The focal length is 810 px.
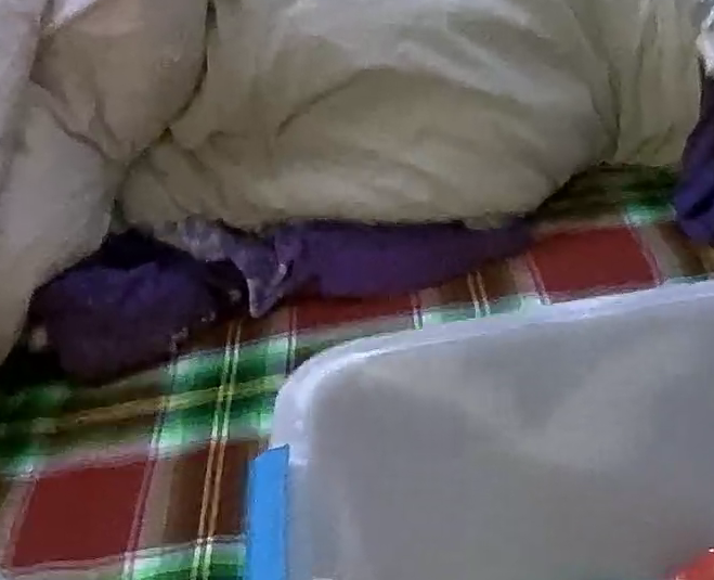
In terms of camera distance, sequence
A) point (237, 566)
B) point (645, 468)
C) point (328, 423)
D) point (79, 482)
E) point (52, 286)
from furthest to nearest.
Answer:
1. point (52, 286)
2. point (79, 482)
3. point (237, 566)
4. point (645, 468)
5. point (328, 423)

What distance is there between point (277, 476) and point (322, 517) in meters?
0.02

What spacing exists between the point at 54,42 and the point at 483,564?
0.38 m

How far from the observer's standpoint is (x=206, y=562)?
1.248ft

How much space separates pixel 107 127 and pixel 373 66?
0.573 ft

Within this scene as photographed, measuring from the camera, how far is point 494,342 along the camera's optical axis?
10.55 inches

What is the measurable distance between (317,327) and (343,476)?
0.28 metres

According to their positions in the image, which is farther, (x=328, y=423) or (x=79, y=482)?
(x=79, y=482)

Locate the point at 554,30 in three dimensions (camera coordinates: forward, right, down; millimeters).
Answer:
(502, 123, -173)

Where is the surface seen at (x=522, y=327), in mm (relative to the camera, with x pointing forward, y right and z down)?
(268, 56, 12)

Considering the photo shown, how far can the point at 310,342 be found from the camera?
20.65 inches

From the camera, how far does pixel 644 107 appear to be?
1.907 feet

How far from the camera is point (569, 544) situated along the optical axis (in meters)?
0.31

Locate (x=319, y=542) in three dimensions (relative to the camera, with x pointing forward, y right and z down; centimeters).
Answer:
(22.1, -1.2, 7.1)

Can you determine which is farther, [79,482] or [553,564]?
[79,482]

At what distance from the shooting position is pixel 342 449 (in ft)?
0.86

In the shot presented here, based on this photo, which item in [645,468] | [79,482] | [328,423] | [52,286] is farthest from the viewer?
[52,286]

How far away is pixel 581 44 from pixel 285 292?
10.33 inches

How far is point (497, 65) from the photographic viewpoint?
49.0 cm

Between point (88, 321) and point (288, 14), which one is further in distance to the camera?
point (88, 321)

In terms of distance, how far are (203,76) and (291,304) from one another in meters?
0.17

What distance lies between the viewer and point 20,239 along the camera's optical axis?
469mm

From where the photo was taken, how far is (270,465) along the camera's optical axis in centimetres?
22.4
